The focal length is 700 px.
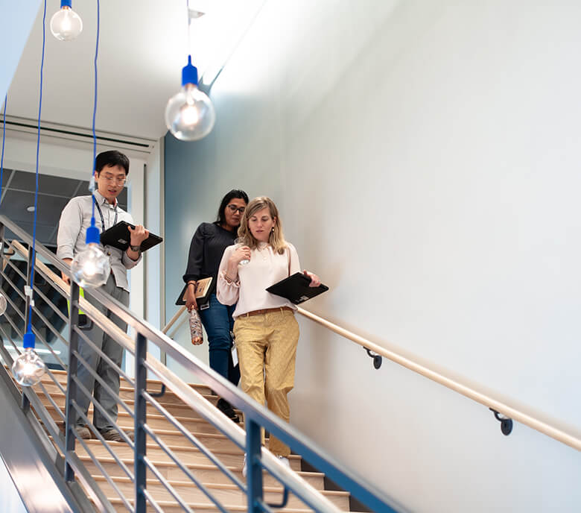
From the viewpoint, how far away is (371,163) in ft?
12.5

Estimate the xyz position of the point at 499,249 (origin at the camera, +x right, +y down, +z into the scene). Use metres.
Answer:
(0.86, -0.03, 2.86)

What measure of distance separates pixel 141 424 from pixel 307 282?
1472mm

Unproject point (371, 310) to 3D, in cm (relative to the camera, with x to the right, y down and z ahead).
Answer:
(43, 28, 369)

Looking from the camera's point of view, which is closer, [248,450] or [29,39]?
[248,450]

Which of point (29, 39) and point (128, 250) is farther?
point (29, 39)

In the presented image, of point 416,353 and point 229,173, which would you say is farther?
point 229,173

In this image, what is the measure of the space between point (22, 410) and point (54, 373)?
103 centimetres

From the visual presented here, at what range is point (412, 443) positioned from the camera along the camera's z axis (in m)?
3.27

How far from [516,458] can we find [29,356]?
6.49 feet

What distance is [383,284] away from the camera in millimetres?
3607

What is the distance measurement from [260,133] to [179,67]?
135 cm

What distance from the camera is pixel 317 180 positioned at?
4.34 m

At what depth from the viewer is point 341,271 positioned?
400 cm

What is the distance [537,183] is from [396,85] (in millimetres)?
1204

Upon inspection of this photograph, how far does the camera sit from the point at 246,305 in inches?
144

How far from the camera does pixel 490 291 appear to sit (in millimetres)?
2896

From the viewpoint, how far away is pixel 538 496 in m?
2.54

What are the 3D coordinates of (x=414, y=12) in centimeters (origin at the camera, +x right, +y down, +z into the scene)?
(63, -124, 356)

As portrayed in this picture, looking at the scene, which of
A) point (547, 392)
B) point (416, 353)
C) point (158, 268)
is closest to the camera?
point (547, 392)

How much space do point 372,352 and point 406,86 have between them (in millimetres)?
1380

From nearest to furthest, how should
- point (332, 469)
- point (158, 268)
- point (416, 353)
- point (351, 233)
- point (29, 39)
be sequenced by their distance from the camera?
point (332, 469), point (416, 353), point (351, 233), point (29, 39), point (158, 268)

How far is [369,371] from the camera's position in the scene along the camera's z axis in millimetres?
3680
